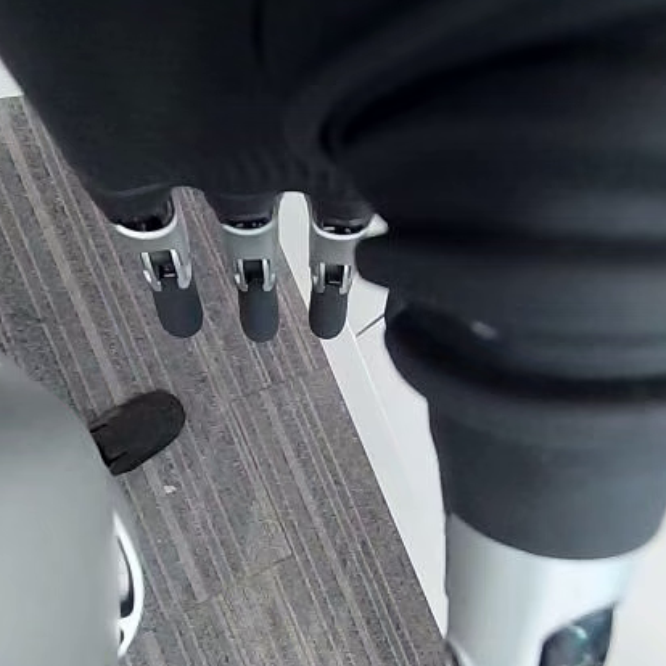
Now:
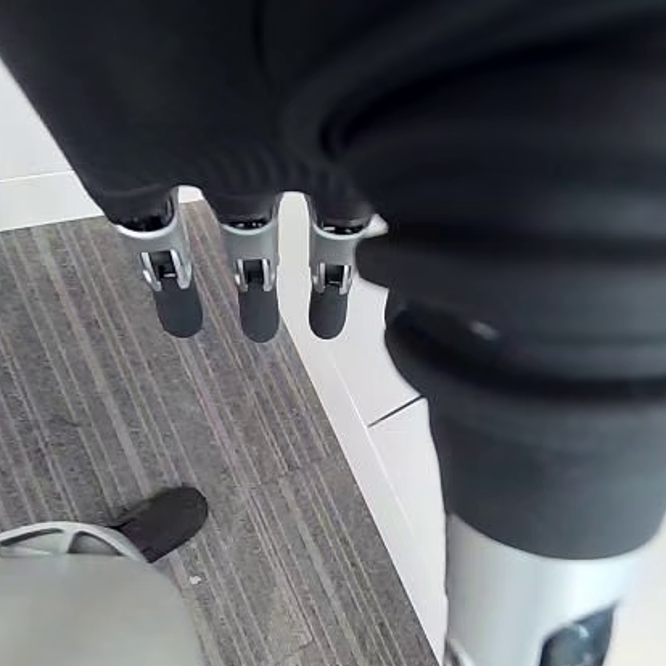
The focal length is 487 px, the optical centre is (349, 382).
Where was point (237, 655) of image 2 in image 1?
[212, 565]
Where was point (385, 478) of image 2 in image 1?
[372, 393]
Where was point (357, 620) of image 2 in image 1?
[339, 537]
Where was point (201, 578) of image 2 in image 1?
[177, 487]
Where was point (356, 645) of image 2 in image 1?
[336, 562]
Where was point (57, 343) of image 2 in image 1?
[19, 231]
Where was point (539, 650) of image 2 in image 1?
on the gripper
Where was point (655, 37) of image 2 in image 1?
on the gripper
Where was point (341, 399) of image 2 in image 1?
hidden
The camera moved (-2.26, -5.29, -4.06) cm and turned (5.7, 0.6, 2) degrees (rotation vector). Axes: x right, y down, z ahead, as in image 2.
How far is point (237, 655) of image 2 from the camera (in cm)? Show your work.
Same point in image 1: (212, 565)
Lens distortion: small
With the camera's turn undone = (212, 565) rotated by (-5.7, -0.6, -2) degrees = (208, 628)
Parallax in x = 208 - 237 = -29 px
Pixels from centre = 208 - 349 = -141 px
Depth = (focal length × move right - pixels from centre × move ahead) / parallax = (487 × (-2.26) - (-141) × (-4.06)) / (-29) = (-1100.62 - 572.46) / (-29) = -1673.08 / (-29) = 57.7 cm
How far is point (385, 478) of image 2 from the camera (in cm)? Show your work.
Same point in image 1: (372, 393)
Lens distortion: small
With the camera's turn undone = (372, 393) rotated by (-5.7, -0.6, -2) degrees = (368, 441)
Parallax in y = 441 - 478 = -37 px
Pixels from centre = 441 - 382 = 59 px
Depth = (focal length × move down - pixels from centre × move ahead) / parallax = (487 × (-5.29) - 59 × (-4.06)) / (-37) = (-2576.23 - (-239.54)) / (-37) = -2336.69 / (-37) = 63.2 cm
